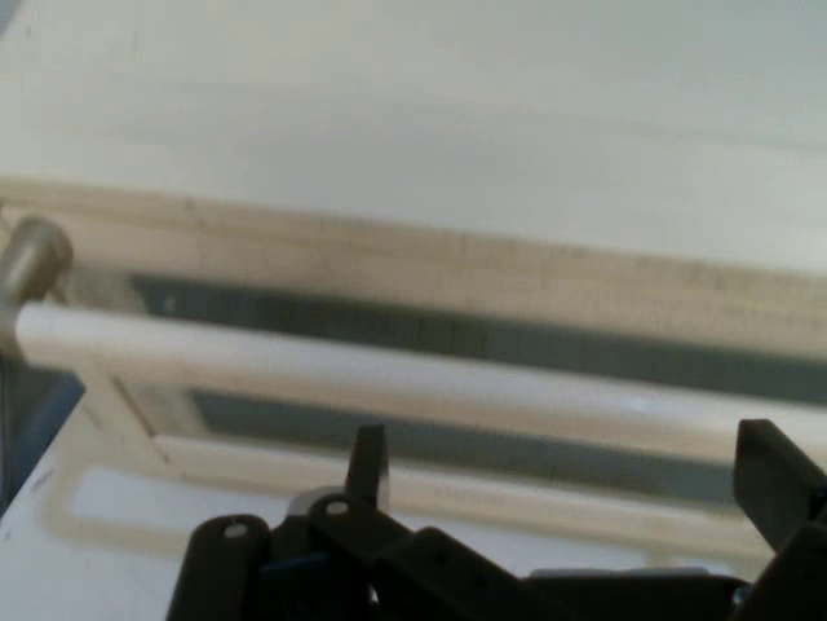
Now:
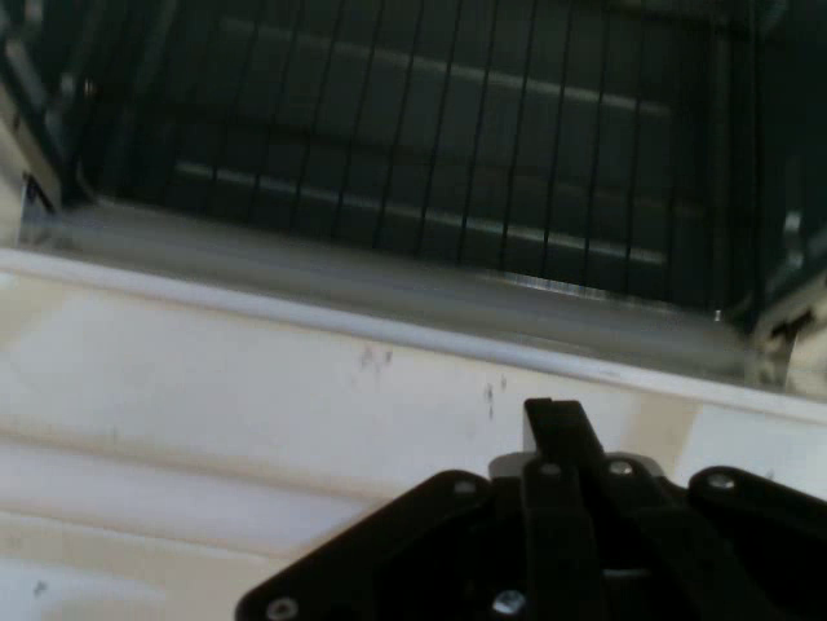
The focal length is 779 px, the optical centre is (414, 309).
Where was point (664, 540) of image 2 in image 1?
on the gripper
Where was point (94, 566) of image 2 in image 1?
out of view
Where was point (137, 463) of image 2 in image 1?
out of view
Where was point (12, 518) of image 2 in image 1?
out of view
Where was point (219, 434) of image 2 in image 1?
out of view
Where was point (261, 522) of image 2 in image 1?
out of view
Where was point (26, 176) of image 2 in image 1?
[162, 420]
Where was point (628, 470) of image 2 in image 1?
on the gripper
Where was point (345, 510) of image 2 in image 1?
out of view
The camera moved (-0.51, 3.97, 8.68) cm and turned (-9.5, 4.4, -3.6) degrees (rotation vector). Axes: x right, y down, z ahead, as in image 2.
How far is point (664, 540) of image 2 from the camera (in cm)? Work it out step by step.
In image 1: it moves with the camera, so can't triangulate
Estimated depth ≈ 10.7 cm
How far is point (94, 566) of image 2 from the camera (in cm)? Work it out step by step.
In image 1: out of view, so can't triangulate
Estimated depth ≈ 39.7 cm
